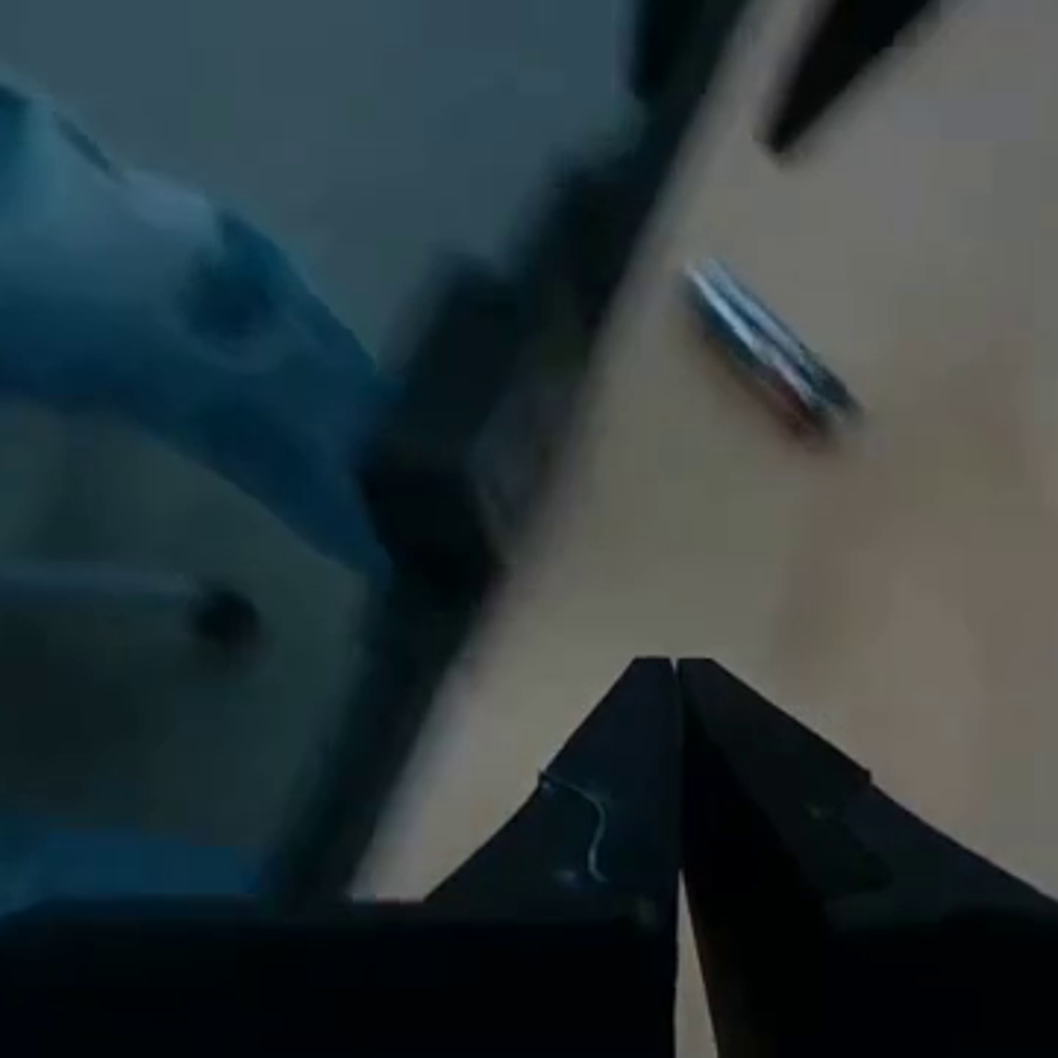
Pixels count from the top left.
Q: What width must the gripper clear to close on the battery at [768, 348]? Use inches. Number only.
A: 0.7
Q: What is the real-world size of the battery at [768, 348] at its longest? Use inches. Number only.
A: 2.0
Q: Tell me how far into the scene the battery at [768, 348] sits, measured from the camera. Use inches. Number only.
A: 8.8
